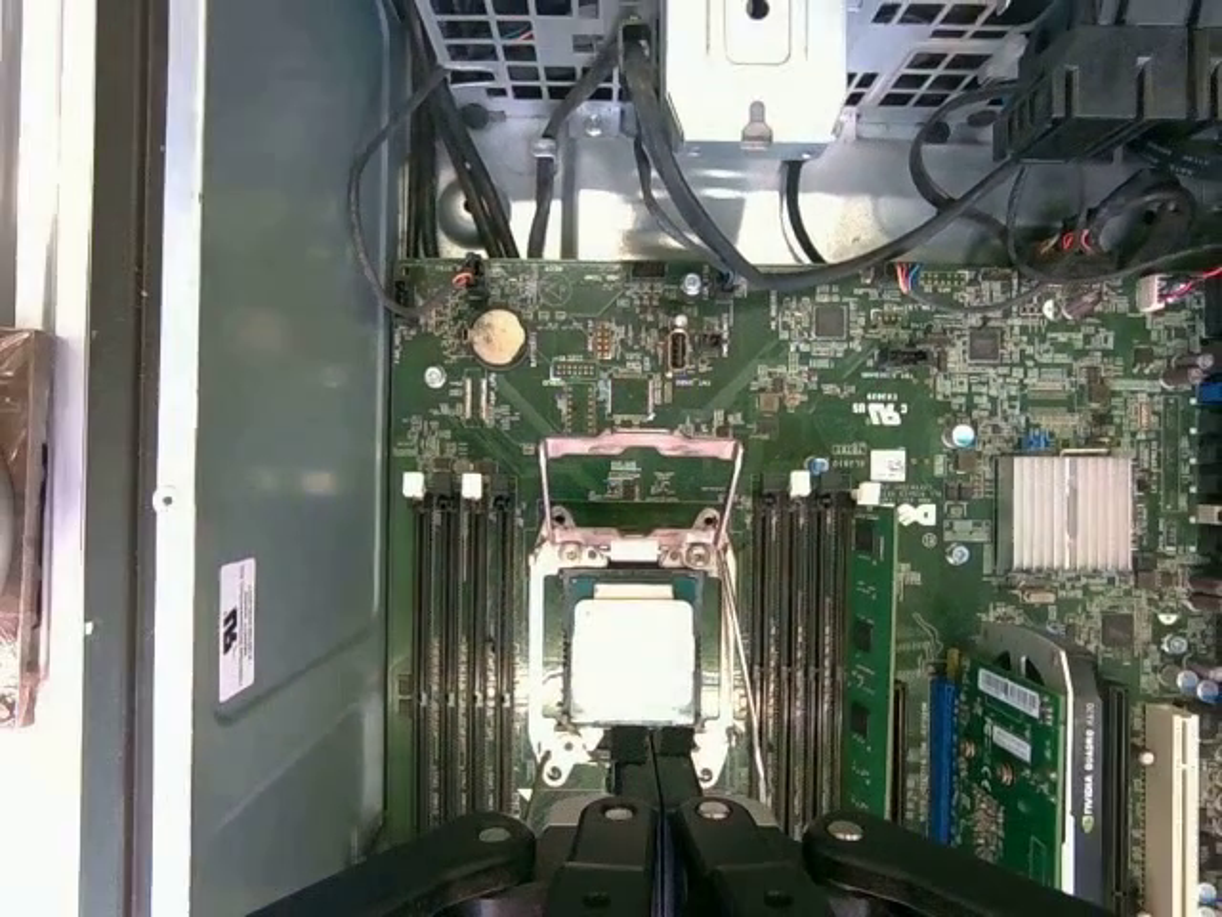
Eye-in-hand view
* **the cpu cover near <638, 447> depth (from camera):** 11.2 in
* **estimated width of the heatsink near <1068, 512>:** 1.8 in
* **camera depth of the heatsink near <1068, 512>:** 10.7 in
